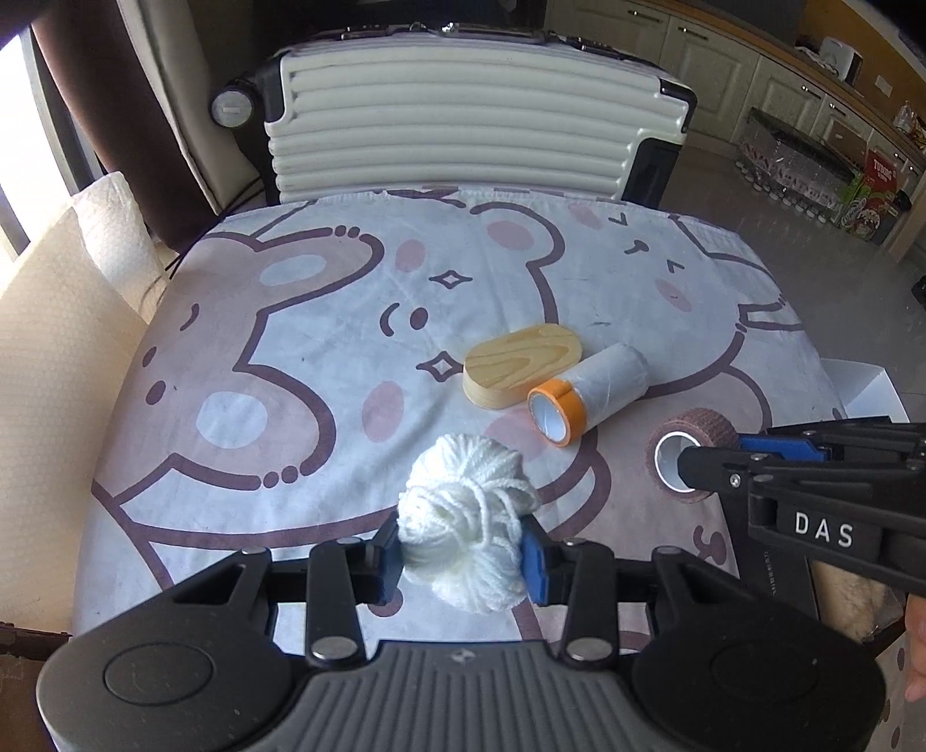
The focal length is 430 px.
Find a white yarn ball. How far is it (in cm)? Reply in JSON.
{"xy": [464, 500], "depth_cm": 13.6}
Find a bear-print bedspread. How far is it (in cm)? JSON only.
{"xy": [294, 372], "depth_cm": 31.5}
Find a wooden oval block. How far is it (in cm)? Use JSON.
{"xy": [503, 369], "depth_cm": 29.8}
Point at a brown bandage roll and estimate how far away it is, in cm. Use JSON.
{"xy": [699, 427], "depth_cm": 17.2}
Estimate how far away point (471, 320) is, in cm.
34.6
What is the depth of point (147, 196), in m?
0.34
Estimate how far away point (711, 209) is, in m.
0.86
